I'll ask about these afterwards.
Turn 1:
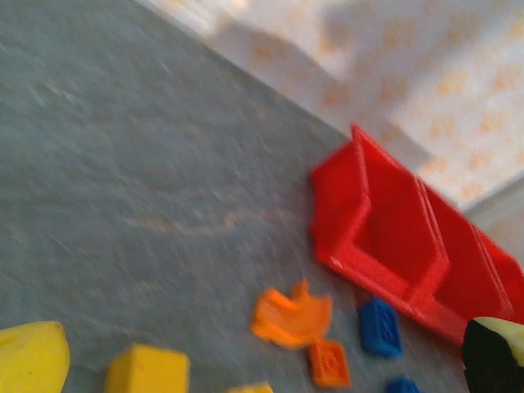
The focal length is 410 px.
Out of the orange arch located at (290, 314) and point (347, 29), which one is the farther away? point (347, 29)
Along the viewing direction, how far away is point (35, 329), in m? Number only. 0.087
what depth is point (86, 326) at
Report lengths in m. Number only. 0.229
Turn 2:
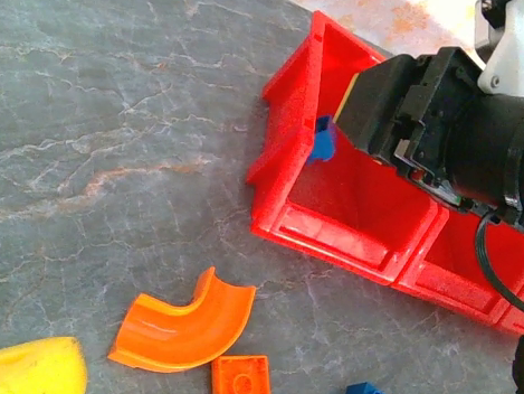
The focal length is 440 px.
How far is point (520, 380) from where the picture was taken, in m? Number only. 0.086
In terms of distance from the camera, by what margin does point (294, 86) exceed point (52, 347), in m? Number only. 0.250
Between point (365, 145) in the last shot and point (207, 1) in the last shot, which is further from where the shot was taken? point (207, 1) in the last shot
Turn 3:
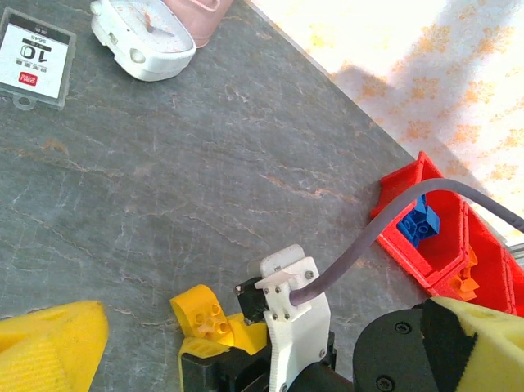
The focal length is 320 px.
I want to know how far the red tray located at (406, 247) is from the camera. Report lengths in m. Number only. 0.452
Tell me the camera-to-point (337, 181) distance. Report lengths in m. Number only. 0.489
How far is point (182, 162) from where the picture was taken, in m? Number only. 0.339
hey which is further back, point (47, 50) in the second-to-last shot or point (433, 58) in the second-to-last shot point (47, 50) in the second-to-last shot
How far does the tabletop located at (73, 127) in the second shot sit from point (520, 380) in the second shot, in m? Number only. 0.268
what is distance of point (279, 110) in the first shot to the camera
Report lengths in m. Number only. 0.559
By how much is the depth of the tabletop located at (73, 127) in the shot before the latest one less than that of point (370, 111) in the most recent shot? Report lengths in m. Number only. 0.379
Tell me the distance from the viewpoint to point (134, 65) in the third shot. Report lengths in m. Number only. 0.322
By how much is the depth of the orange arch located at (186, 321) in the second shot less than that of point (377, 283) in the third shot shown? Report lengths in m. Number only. 0.200
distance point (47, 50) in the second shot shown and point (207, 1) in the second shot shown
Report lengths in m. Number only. 0.166
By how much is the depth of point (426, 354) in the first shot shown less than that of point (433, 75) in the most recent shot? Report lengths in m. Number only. 0.140
